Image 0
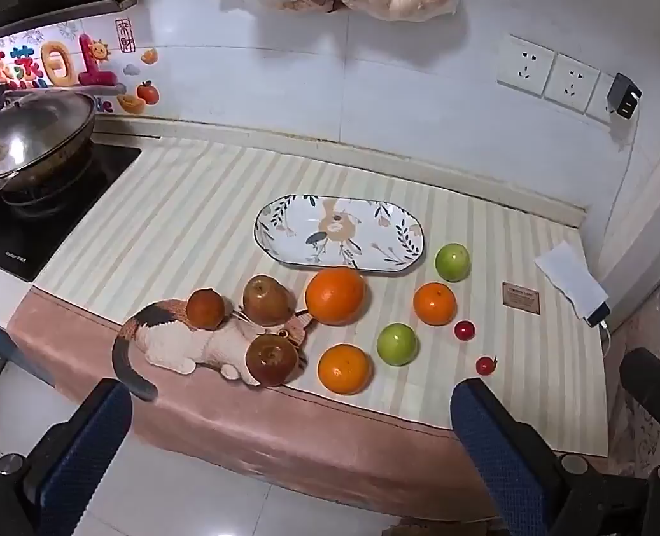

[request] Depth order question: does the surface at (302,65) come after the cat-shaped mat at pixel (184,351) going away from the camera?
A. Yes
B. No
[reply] A
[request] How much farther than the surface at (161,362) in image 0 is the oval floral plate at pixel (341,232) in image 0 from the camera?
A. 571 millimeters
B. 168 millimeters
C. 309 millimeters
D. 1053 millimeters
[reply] B
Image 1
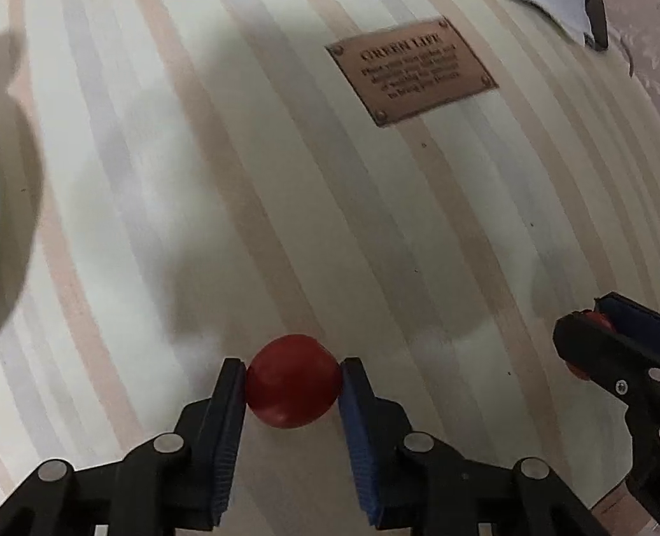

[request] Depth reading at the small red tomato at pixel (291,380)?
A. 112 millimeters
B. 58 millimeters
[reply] A
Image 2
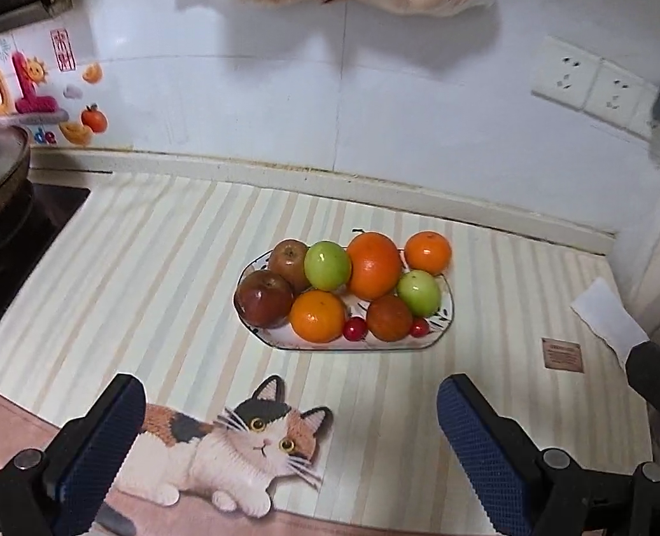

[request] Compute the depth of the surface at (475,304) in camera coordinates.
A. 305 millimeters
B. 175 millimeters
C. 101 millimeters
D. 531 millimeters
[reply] D
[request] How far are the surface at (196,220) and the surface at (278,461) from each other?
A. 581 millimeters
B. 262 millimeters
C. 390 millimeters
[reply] C
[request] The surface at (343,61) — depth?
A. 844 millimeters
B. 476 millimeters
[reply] B
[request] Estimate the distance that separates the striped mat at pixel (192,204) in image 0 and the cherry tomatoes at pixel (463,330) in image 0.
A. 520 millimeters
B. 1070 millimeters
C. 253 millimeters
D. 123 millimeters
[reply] A
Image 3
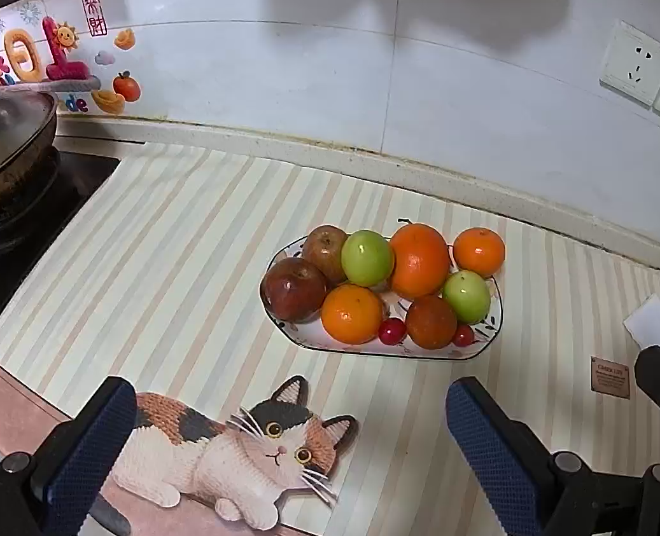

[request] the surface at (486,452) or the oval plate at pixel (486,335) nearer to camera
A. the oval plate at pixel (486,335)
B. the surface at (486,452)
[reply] B
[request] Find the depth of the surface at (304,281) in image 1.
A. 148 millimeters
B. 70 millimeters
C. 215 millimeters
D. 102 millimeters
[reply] A
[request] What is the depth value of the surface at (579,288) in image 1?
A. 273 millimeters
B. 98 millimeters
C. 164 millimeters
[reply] C
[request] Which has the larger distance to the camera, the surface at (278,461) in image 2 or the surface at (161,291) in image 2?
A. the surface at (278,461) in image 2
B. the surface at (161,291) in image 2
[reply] B
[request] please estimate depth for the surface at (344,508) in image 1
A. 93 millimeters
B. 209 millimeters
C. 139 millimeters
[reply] C
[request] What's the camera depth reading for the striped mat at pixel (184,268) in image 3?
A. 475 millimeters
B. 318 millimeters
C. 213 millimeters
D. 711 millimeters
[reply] A
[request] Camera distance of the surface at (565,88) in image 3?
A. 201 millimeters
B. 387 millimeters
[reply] B
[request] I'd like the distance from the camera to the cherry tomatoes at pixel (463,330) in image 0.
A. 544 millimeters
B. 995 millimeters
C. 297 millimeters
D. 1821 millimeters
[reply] A
